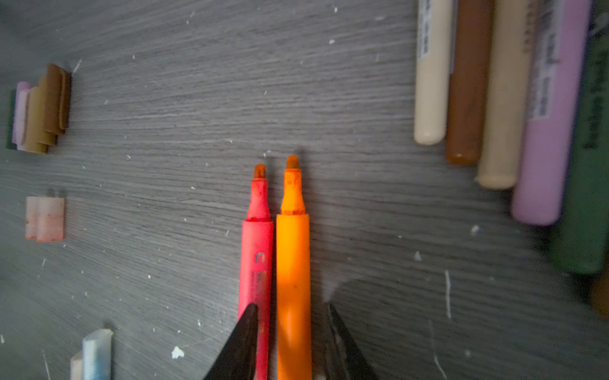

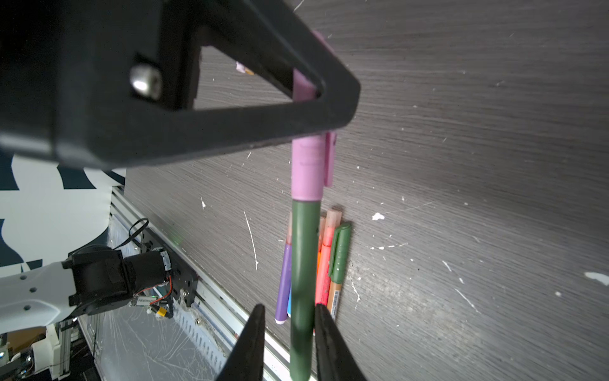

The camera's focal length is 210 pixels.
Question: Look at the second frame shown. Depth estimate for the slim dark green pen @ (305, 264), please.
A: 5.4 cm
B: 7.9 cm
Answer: B: 7.9 cm

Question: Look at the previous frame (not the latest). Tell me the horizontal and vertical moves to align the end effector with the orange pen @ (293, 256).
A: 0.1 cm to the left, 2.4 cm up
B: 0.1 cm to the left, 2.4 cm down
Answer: A: 0.1 cm to the left, 2.4 cm up

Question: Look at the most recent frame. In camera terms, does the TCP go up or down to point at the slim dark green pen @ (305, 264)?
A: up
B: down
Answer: A: up

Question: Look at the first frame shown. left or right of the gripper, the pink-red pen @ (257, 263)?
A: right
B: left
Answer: B: left

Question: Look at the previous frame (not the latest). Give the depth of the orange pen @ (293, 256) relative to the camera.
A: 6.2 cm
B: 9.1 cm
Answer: B: 9.1 cm

